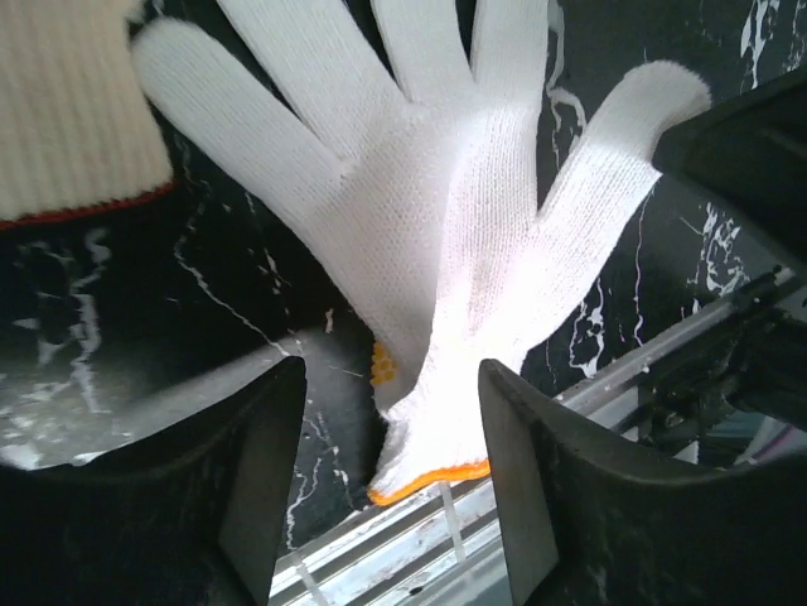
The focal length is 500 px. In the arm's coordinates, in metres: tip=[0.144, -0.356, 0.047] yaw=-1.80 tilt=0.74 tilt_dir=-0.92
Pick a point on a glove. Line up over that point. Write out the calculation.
Glove: at (82, 145)
Going straight down, the gripper lands at: (341, 331)
Offset right in the picture ≈ -0.070 m
Offset up in the picture ≈ 0.065 m
Picture right, in the arm's axes = (cos(yaw), sin(yaw)) = (cos(-1.80), sin(-1.80)) = (-0.227, -0.974)
Picture up, in the arm's axes = (-sin(yaw), cos(yaw)) = (0.974, -0.227)
Move = offset right × picture right + offset up × picture up = -0.070 × (-0.227, -0.974) + 0.065 × (0.974, -0.227) = (0.079, 0.053) m
New position = tip + move = (0.144, -0.356) + (0.079, 0.053) = (0.223, -0.303) m
Distance to move = √(0.079² + 0.053²) = 0.095 m
Lined up before the move (within 0.02 m)? 0.095 ≥ 0.02, so no
